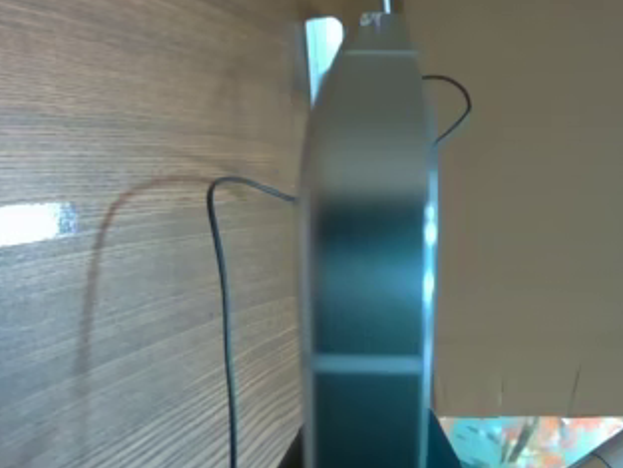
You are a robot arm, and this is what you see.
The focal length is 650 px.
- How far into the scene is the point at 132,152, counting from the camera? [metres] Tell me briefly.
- About 0.404m.
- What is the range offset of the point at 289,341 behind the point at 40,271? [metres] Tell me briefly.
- By about 0.248m.
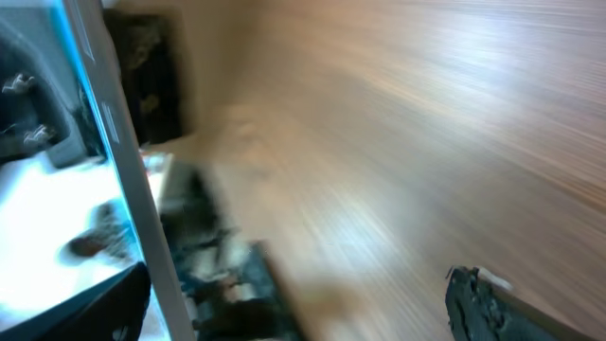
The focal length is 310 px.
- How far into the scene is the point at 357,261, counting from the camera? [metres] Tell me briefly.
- About 0.389m.
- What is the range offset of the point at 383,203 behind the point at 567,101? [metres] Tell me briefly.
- By about 0.132m.
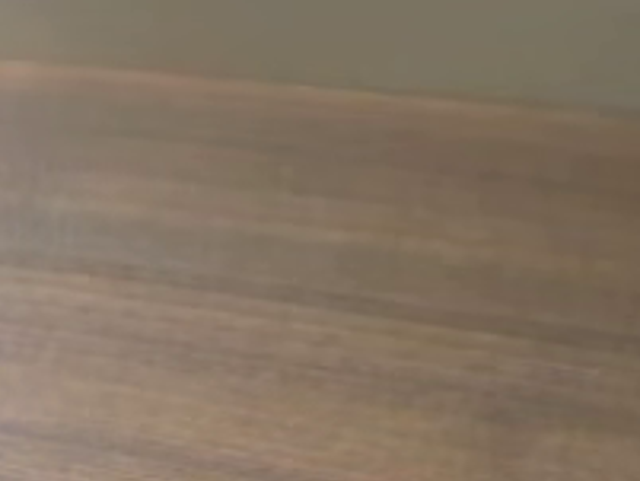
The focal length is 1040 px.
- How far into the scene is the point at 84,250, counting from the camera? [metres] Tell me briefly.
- About 0.494m.
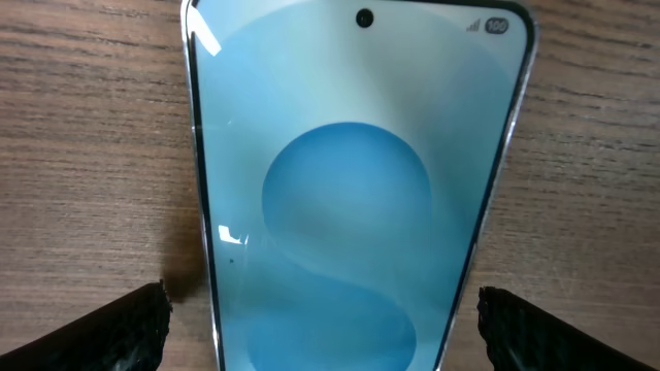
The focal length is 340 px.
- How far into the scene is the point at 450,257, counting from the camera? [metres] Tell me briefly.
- About 0.092m.
